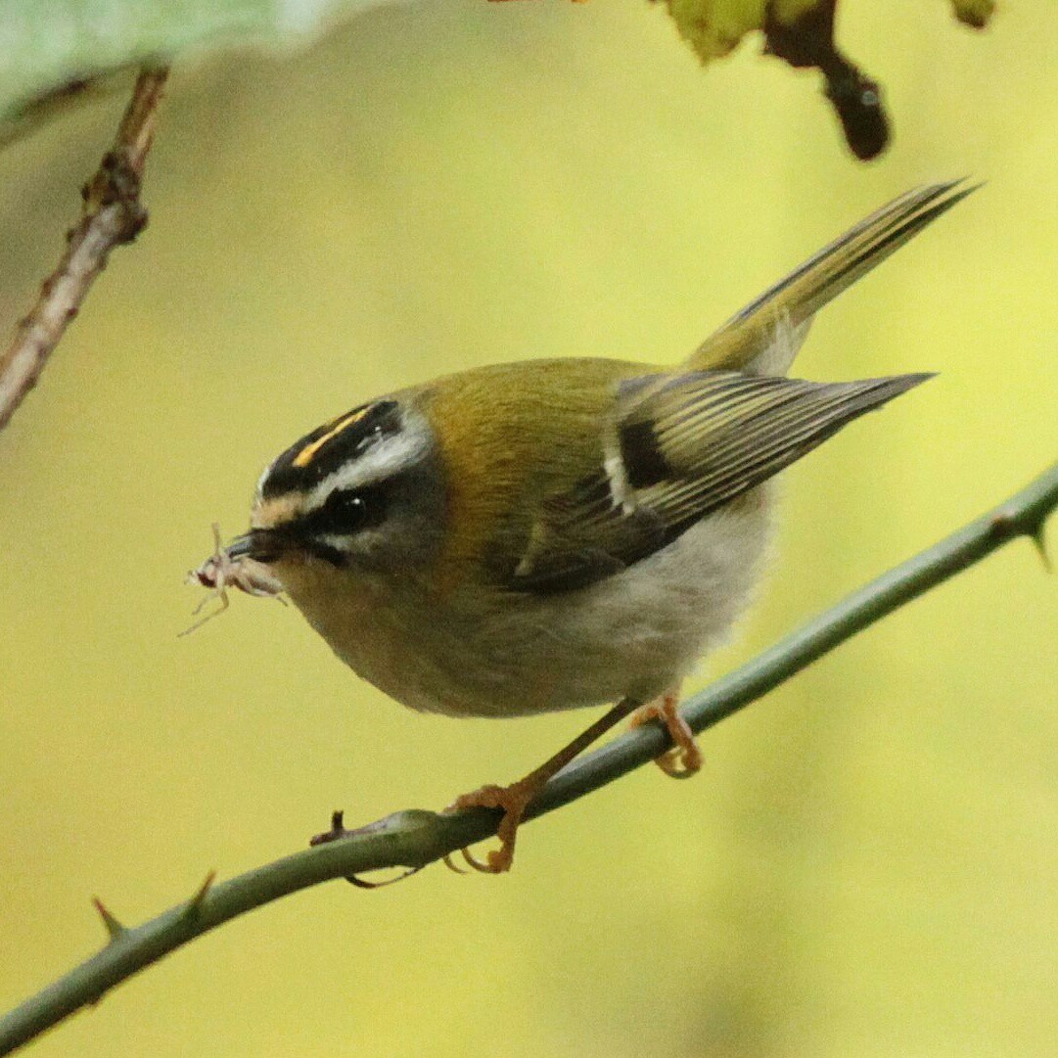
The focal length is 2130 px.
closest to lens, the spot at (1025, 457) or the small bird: small bird
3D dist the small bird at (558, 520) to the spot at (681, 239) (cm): 6
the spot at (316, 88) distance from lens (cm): 27
